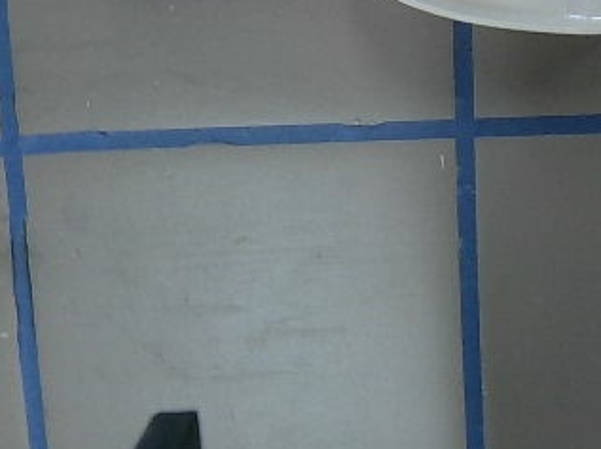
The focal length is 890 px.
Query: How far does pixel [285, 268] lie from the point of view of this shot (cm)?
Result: roughly 46.9 cm
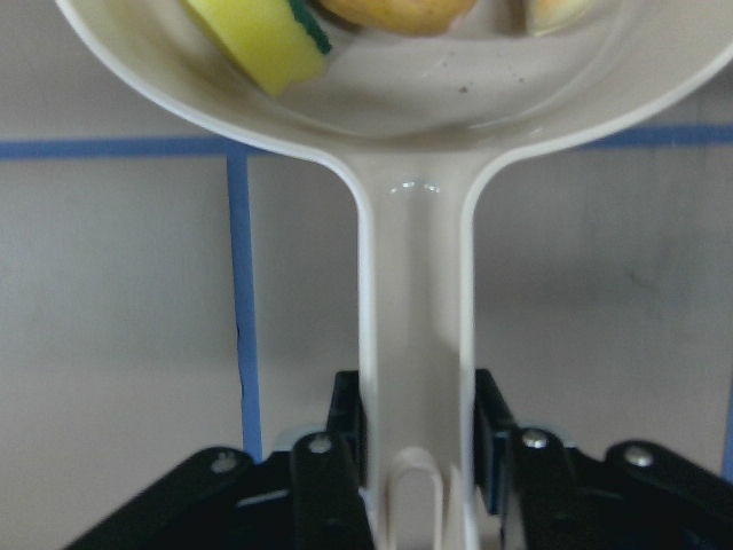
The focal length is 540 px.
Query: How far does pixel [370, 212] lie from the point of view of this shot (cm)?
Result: roughly 14.3 cm
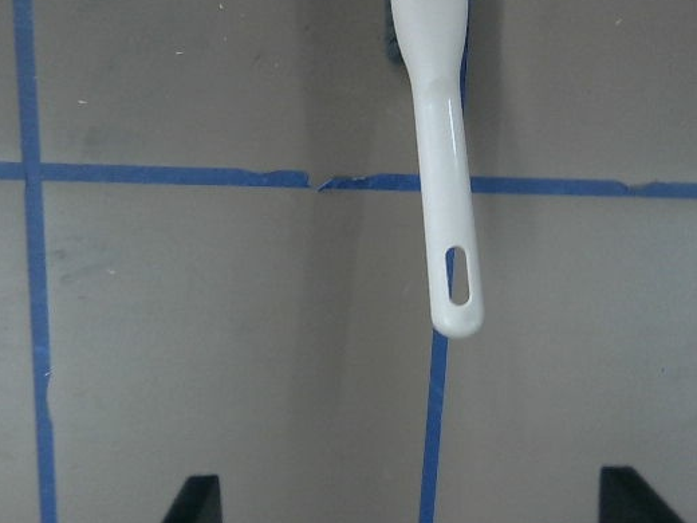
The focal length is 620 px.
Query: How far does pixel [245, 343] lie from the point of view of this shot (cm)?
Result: roughly 36.6 cm
